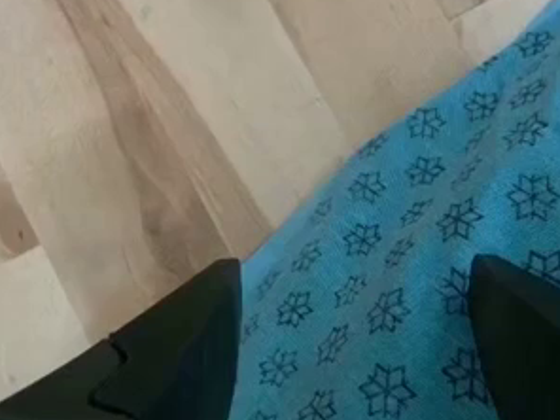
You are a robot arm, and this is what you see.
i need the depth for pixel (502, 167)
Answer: ~0.117 m.
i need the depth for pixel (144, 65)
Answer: ~0.177 m.
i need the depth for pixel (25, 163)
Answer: ~0.175 m.
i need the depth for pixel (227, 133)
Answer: ~0.176 m.
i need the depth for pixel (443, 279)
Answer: ~0.111 m.
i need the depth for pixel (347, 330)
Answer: ~0.122 m.
